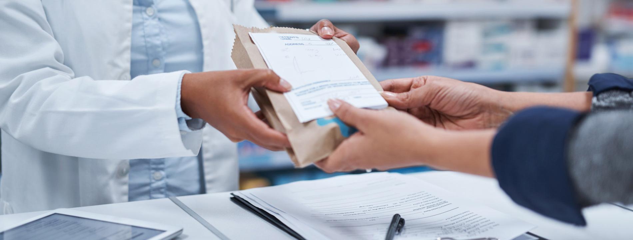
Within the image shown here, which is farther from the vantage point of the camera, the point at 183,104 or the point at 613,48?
the point at 613,48

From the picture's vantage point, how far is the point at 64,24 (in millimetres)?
932

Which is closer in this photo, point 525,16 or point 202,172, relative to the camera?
point 202,172

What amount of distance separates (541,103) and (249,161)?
1259 millimetres

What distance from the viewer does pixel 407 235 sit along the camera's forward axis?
0.70 metres

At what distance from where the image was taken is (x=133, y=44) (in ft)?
3.32

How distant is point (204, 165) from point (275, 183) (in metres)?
1.05

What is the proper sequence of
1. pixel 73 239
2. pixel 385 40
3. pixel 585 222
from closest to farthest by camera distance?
pixel 585 222, pixel 73 239, pixel 385 40

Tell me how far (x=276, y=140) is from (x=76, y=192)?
542 mm

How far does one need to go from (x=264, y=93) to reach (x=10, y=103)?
45 cm

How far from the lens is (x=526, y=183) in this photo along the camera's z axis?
1.77ft

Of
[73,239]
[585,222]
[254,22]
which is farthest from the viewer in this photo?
[254,22]

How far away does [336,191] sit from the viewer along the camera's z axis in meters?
0.91

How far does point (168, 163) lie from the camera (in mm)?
1057

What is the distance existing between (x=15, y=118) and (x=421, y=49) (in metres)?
1.72

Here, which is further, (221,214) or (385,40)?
(385,40)

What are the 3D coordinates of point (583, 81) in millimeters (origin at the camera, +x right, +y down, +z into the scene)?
(1505, -219, 2615)

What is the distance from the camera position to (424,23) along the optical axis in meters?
2.38

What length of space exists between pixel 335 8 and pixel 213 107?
1326 mm

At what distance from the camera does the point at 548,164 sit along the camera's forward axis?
1.69 ft

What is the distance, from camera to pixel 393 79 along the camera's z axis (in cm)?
102

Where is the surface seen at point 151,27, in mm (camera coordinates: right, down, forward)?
(-364, -204, 1021)

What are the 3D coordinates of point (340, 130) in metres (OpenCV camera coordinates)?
(0.04, 0.02, 0.72)
